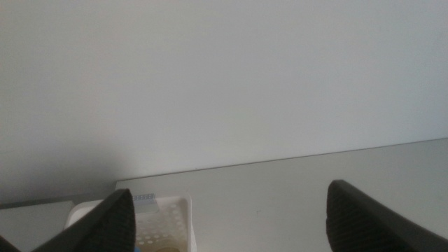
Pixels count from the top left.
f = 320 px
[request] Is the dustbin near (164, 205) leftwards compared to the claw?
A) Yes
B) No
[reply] A)
